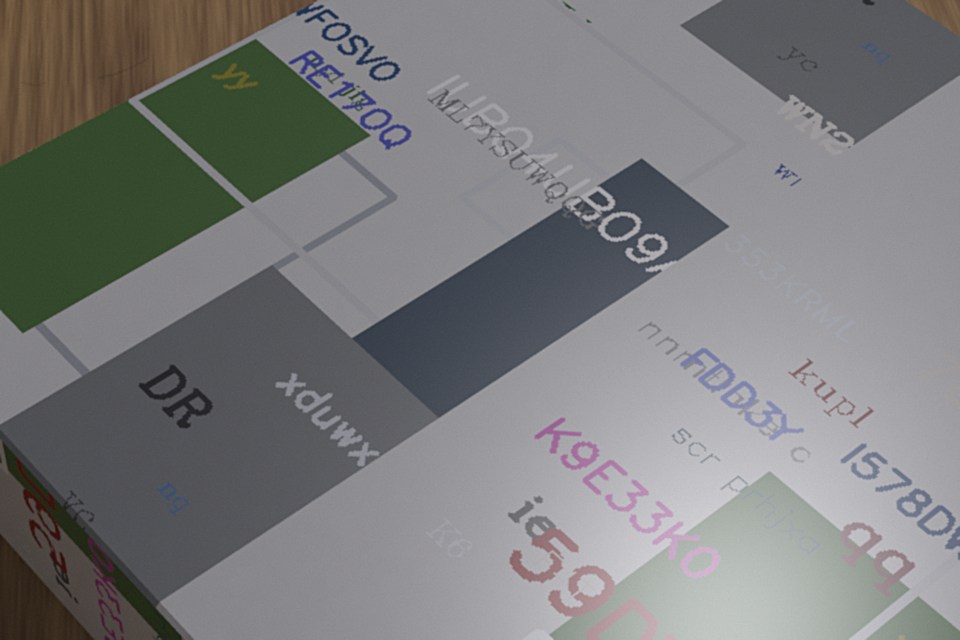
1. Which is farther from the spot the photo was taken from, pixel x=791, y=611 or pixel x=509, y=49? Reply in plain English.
Of pixel x=791, y=611 and pixel x=509, y=49, the more distant from the viewpoint is pixel x=509, y=49.
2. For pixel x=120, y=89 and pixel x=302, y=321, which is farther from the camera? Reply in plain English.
For pixel x=120, y=89 versus pixel x=302, y=321, the deeper object is pixel x=120, y=89.
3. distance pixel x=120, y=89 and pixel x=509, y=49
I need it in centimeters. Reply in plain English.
Pixel x=120, y=89 and pixel x=509, y=49 sit about 9.0 cm from each other.
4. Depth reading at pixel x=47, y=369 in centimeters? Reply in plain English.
In this image, the depth of pixel x=47, y=369 is roughly 35.0 cm.
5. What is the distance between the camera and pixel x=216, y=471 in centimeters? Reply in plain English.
Measured from the camera, pixel x=216, y=471 is 33.8 cm away.
